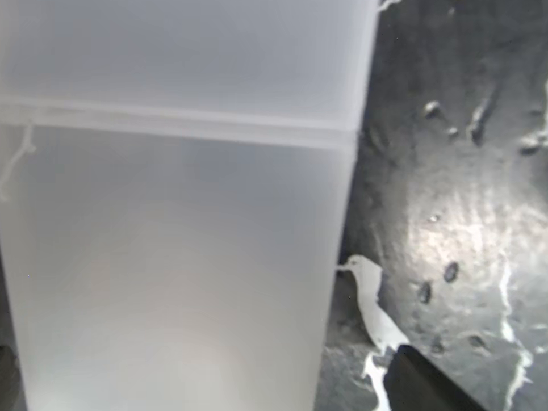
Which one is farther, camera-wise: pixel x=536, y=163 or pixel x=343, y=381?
The more distant is pixel x=343, y=381.

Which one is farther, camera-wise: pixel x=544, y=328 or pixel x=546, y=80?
The more distant is pixel x=544, y=328.

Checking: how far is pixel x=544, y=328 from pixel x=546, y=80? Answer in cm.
approx 5.8 centimeters

